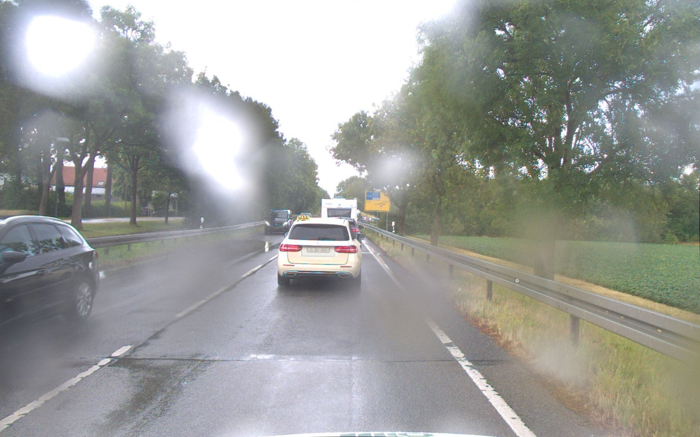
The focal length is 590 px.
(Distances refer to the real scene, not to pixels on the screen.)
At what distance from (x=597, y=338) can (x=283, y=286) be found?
23.3 ft

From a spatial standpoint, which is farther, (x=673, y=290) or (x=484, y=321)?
(x=673, y=290)

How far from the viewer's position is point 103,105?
30632 mm

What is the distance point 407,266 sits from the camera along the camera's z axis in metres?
18.1

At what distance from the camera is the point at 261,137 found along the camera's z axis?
4441 cm

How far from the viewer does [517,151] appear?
45.4 ft

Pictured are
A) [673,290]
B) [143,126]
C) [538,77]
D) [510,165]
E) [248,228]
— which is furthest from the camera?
[248,228]

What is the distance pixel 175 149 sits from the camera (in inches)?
1483

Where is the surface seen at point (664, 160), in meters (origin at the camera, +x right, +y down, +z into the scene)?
(6.22, -1.05, 11.87)

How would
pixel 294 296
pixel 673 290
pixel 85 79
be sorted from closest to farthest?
pixel 294 296
pixel 673 290
pixel 85 79

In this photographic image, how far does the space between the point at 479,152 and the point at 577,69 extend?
4609 mm

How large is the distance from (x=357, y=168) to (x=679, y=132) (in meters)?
40.5

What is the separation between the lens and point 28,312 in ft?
22.3

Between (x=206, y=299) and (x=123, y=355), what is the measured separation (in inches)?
175

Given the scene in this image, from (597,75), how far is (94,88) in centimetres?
2568

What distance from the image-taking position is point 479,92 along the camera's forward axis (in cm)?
1405

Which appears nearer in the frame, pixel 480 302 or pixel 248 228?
pixel 480 302

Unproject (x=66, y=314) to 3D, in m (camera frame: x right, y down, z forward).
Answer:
(-3.63, 1.20, 7.41)

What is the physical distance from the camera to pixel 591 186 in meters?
13.0

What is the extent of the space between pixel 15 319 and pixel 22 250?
1534 millimetres

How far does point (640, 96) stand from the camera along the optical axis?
1193 centimetres

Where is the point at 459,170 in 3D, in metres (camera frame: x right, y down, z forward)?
(5.90, -2.38, 33.31)
